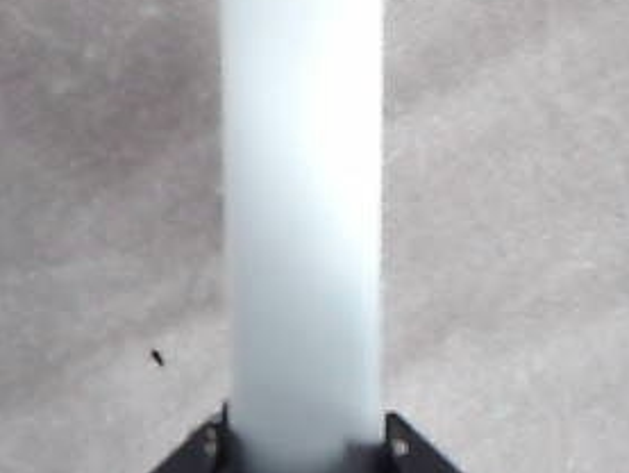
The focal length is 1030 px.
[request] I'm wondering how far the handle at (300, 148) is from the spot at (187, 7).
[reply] 0.213 metres
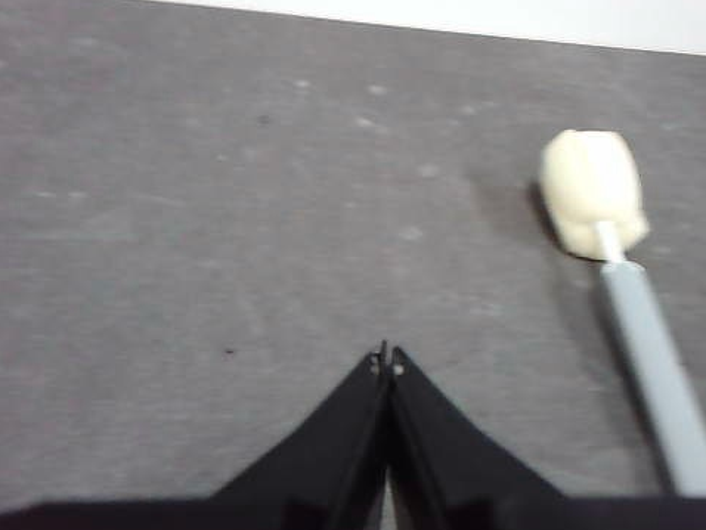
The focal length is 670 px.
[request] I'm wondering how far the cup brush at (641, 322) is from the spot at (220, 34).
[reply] 0.473 metres
